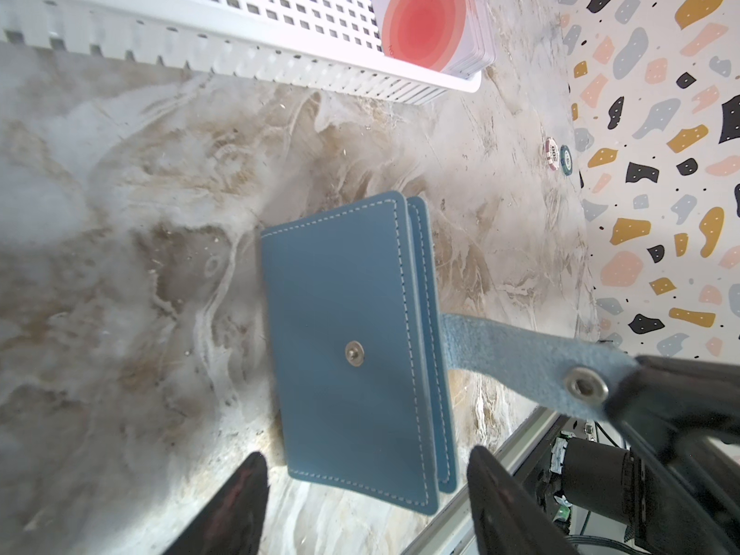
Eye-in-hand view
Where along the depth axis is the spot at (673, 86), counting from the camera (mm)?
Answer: about 479 mm
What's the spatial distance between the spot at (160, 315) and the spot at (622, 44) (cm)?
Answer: about 71.5 cm
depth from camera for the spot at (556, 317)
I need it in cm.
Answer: about 38.7 cm
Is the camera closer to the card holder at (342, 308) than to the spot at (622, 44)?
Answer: yes
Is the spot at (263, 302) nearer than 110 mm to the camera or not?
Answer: no
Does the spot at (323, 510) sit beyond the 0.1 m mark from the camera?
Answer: yes
